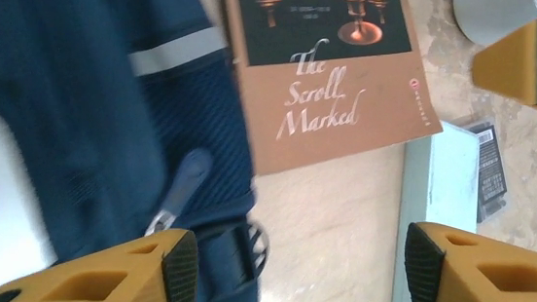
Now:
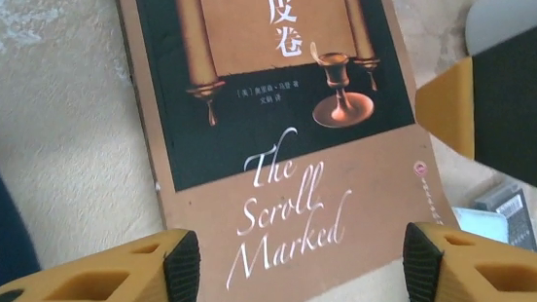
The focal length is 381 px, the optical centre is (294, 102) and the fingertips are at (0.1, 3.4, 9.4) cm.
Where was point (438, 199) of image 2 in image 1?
[427, 108]
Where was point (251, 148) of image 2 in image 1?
[296, 47]
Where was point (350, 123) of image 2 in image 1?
[364, 43]
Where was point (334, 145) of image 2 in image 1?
[353, 56]
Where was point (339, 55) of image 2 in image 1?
out of view
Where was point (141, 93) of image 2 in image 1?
out of view
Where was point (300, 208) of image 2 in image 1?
[328, 95]
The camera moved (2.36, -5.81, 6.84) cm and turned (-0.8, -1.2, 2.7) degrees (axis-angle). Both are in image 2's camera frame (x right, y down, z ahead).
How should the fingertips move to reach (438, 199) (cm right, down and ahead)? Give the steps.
Same point in image 1: (427, 108)
Lens distortion: small
Corrected for the turn = (427, 108) rotated by (0.8, 1.2, -2.7) degrees = (436, 96)
Shift in y = 96 − 199 = -103 px
Pixels from centre = 96 − 102 = -6 px
Depth = (focal length × move down − pixels from centre × move ahead) / shift = (381 × (-5.81) − (-6) × 6.84) / (-103) = (-2213.61 − (-41.04)) / (-103) = -2172.57 / (-103) = 21.1 cm
Right of the camera = (x − centre x) × depth / focal length = (438 − 294) × 21.1 / 381 = 8.0 cm
Down from the camera = (y − centre y) × depth / focal length = (199 − 102) × 21.1 / 381 = 5.4 cm
From the fingertips = (right, down, depth) − fingertips = (8.0, 5.4, 21.1) − (0.1, 3.4, 9.4) = (7.9, 2.0, 11.7) cm
Would closing now pinch that exact spot? no
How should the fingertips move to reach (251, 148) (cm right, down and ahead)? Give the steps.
Same point in image 1: (296, 47)
Lens distortion: small
Corrected for the turn = (296, 47) rotated by (0.8, 1.2, -2.7) degrees = (301, 41)
Shift in y = 41 − 148 = -107 px
Pixels from centre = 41 − 102 = -61 px
Depth = (focal length × move down − pixels from centre × move ahead) / shift = (381 × (-5.81) − (-61) × 6.84) / (-107) = (-2213.61 − (-417.24)) / (-107) = -1796.37 / (-107) = 16.8 cm
Right of the camera = (x − centre x) × depth / focal length = (251 − 294) × 16.8 / 381 = -1.9 cm
Down from the camera = (y − centre y) × depth / focal length = (148 − 102) × 16.8 / 381 = 2.0 cm
From the fingertips = (right, down, depth) − fingertips = (-1.9, 2.0, 16.8) − (0.1, 3.4, 9.4) = (-2.0, -1.4, 7.4) cm
Would closing now pinch that exact spot? no
